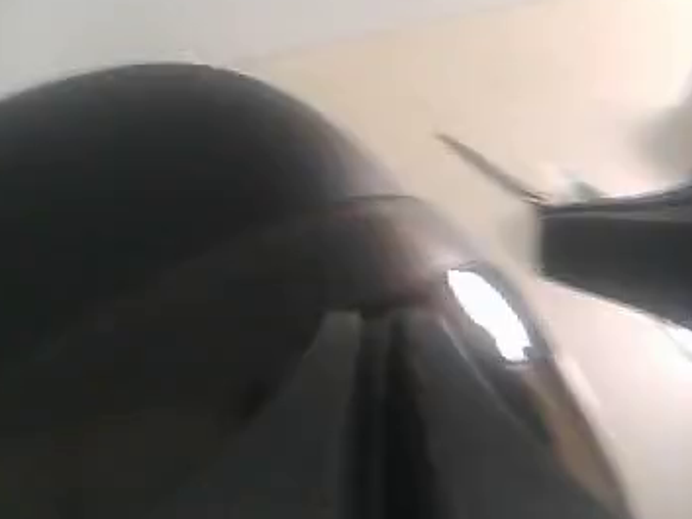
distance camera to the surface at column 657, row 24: 135.8 centimeters
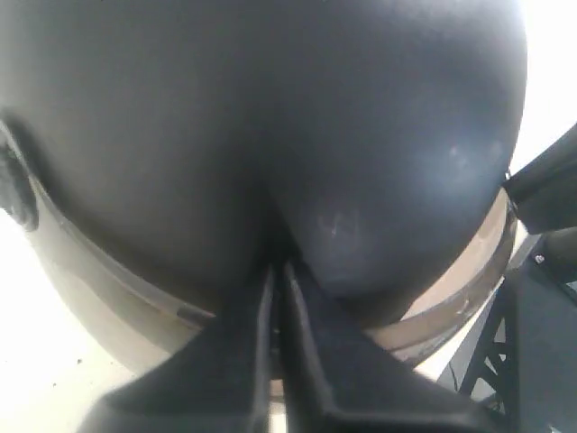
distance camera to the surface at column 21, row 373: 38.2 centimeters
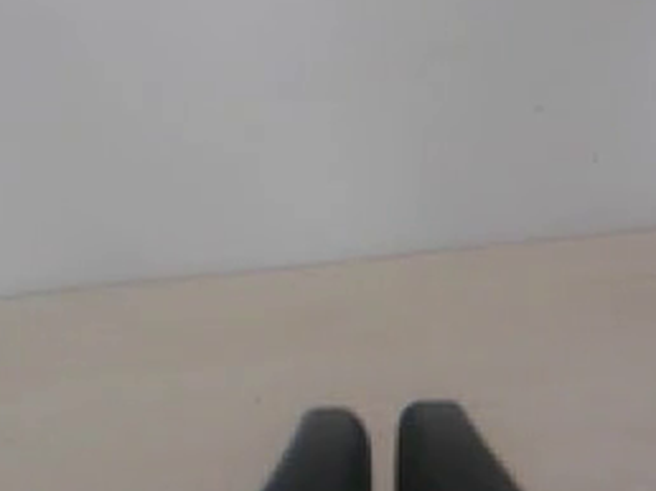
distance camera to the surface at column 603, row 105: 65.1 centimeters
